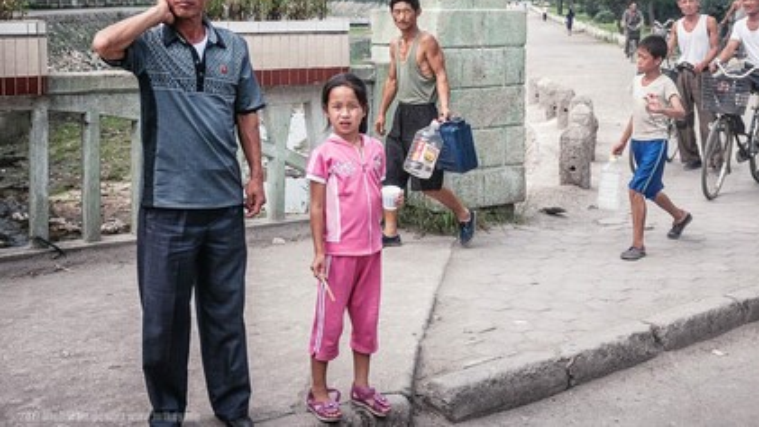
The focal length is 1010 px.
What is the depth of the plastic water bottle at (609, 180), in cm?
683.2
